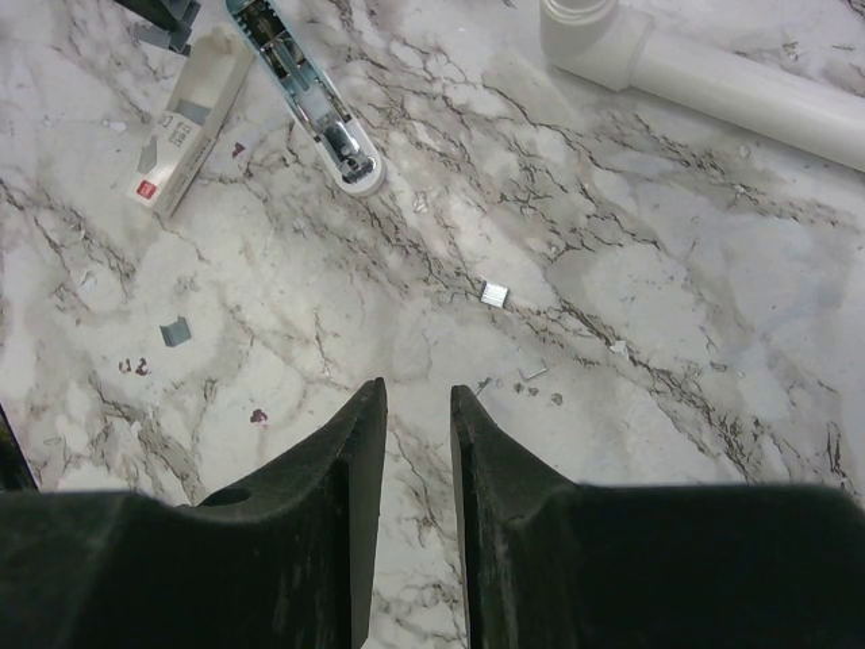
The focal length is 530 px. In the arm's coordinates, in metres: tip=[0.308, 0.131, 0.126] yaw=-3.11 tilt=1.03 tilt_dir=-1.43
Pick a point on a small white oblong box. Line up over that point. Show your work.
Small white oblong box: at (211, 77)
Going straight down, the gripper lands at: (470, 402)
Error right in the picture ≈ -0.147 m
Error up in the picture ≈ 0.192 m
Picture right, in the arm's axes = (cos(yaw), sin(yaw)) = (cos(-3.11), sin(-3.11)) = (-1.000, -0.032)
Picture up, in the arm's axes = (-sin(yaw), cos(yaw)) = (0.032, -1.000)
Move = error right · picture right + error up · picture up = -0.147 · (-1.000, -0.032) + 0.192 · (0.032, -1.000) = (0.153, -0.187) m
Target = tip + move = (0.308, 0.131) + (0.153, -0.187) = (0.461, -0.056) m
Length of the move = √(0.153² + (-0.187)²) = 0.242 m
Lined up already (within 0.02 m)? 0.242 ≥ 0.02, so no
